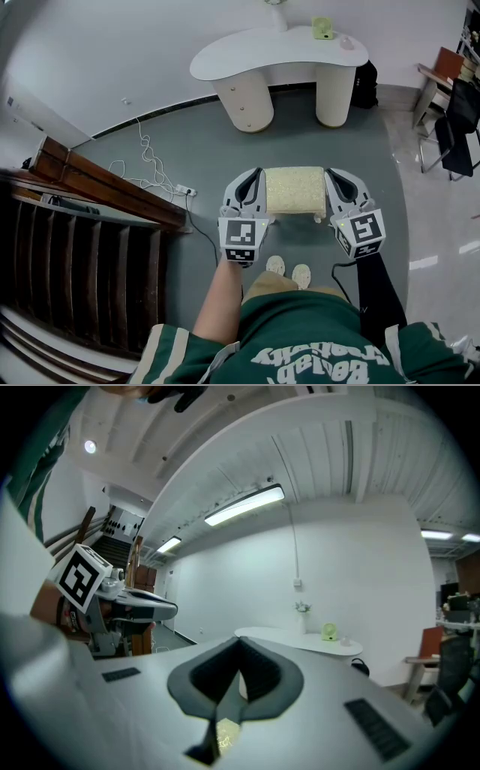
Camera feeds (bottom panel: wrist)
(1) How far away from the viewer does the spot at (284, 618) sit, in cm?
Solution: 136.9cm
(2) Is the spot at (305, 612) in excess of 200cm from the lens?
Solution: no
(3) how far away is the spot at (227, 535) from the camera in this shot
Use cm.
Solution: 230.1cm
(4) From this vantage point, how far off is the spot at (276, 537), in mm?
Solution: 1668mm
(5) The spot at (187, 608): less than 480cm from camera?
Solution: yes
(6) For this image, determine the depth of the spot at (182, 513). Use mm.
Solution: 1997mm
